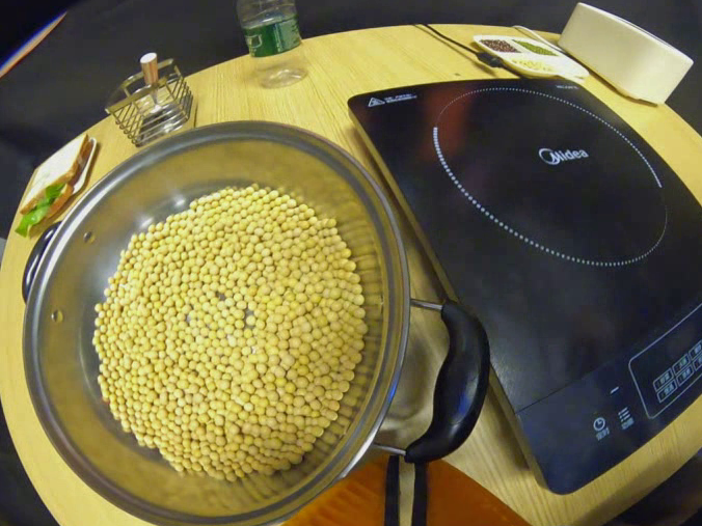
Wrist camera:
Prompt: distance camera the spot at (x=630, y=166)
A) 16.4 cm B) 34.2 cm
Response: A

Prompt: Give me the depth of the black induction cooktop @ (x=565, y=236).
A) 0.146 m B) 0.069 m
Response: A

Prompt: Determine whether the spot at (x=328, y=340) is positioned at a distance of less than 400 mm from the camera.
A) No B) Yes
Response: B

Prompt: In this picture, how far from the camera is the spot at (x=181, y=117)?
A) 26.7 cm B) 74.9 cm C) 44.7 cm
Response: A

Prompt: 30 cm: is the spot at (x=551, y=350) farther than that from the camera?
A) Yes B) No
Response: B

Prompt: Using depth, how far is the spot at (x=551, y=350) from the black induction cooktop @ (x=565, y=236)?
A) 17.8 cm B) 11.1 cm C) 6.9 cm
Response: C

